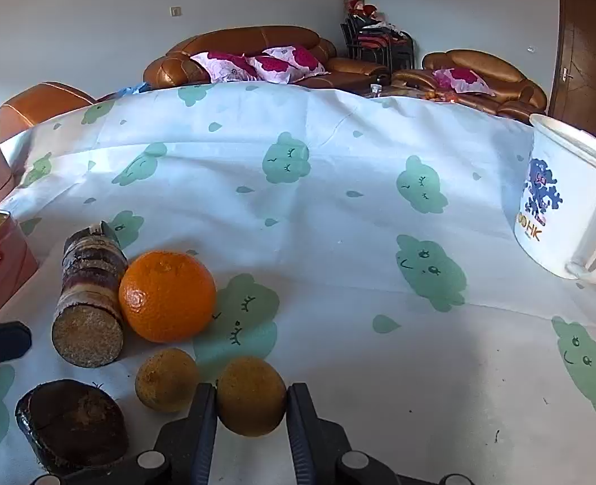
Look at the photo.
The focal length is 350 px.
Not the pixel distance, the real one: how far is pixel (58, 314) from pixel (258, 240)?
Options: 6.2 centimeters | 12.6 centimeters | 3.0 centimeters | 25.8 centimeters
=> 12.6 centimeters
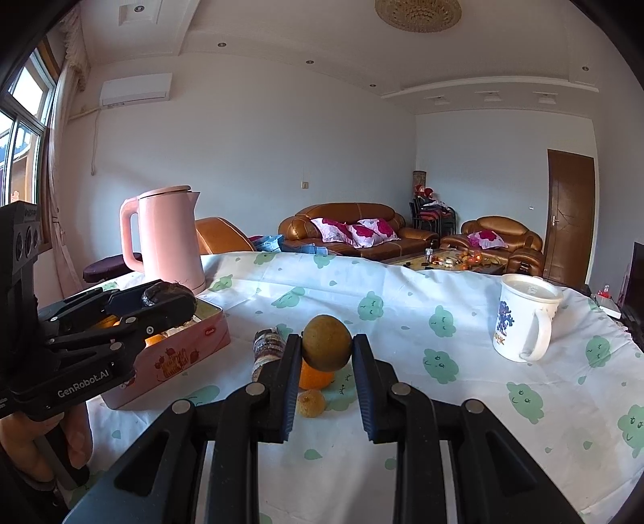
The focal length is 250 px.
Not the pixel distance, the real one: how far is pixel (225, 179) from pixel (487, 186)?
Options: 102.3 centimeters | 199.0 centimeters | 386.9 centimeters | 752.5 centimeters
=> 386.9 centimeters
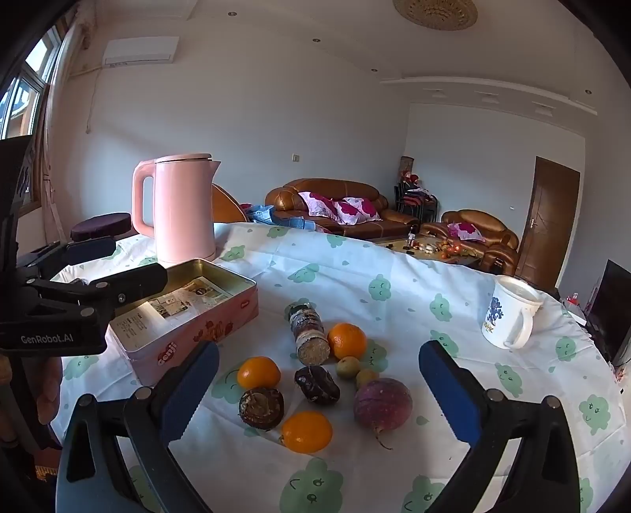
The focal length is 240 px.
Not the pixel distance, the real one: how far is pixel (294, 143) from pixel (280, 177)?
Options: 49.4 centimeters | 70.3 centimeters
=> 49.4 centimeters
